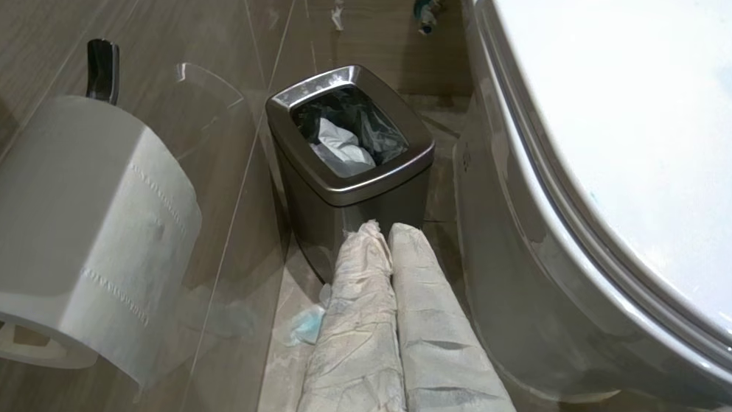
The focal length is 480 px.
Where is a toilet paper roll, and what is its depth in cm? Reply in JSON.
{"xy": [62, 262], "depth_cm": 16.2}
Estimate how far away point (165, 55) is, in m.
0.367
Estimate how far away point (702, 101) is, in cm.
40.4
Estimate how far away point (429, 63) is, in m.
0.968
